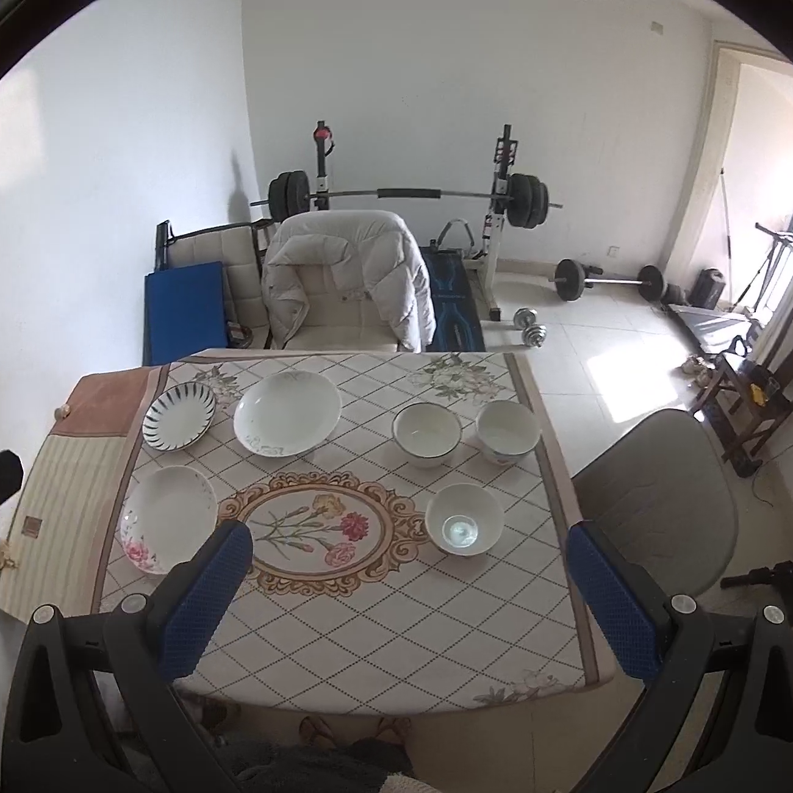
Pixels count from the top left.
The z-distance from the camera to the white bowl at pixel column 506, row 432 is 65 centimeters.
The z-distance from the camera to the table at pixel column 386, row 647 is 45 centimeters.
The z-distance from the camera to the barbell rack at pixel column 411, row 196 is 177 centimeters.
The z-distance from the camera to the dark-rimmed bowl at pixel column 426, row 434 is 66 centimeters.
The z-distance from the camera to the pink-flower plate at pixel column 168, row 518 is 54 centimeters.
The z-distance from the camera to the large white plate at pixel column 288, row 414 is 71 centimeters.
